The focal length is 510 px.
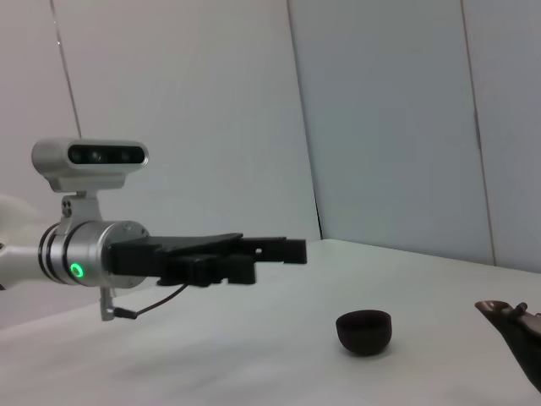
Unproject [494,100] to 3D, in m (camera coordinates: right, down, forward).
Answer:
(0.266, -0.127, 0.630)

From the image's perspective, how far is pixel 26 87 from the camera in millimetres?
760

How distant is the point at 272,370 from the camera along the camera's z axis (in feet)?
1.568

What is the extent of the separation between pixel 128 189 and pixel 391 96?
17.49 inches

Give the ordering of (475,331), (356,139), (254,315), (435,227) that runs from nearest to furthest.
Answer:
(475,331)
(254,315)
(435,227)
(356,139)

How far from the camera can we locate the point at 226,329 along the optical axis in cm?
60.4

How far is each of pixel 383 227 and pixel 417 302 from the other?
0.947 ft

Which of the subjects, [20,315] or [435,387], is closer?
[435,387]

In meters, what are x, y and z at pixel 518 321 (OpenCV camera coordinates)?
(0.139, 0.067, 0.297)

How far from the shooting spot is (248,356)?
0.518 metres

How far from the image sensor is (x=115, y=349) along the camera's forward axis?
59.8 cm

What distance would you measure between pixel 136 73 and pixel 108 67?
0.044 metres

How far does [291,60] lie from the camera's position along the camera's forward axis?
0.976 m

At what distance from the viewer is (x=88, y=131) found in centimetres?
80.6

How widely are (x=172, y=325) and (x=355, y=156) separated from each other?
431 mm

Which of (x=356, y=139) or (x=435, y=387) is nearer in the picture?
(x=435, y=387)

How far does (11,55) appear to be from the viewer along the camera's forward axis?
748 millimetres
